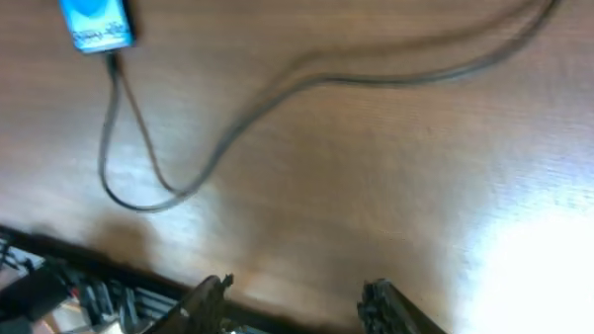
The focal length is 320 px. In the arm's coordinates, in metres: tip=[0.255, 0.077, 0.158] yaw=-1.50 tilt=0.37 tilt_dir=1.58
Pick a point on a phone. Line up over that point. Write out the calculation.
Phone: pixel (98, 23)
Spot straight below the gripper: (373, 141)
Error right in the picture: about -0.249 m
Error up in the picture: about 0.083 m
Picture right, in the arm's axes = (cos(yaw), sin(yaw)) = (cos(-1.50), sin(-1.50)) = (0.071, -0.997)
Picture up, in the arm's axes = (-sin(yaw), cos(yaw)) = (0.997, 0.071)
Move = error right * picture right + error up * picture up = -0.249 * (0.071, -0.997) + 0.083 * (0.997, 0.071) = (0.065, 0.254) m
New position = tip + move = (0.255, 0.077) + (0.065, 0.254) = (0.320, 0.331) m
Distance to move = sqrt(0.065^2 + 0.254^2) = 0.262 m
Lined up before moving (within 0.02 m)? 0.262 >= 0.02, so no
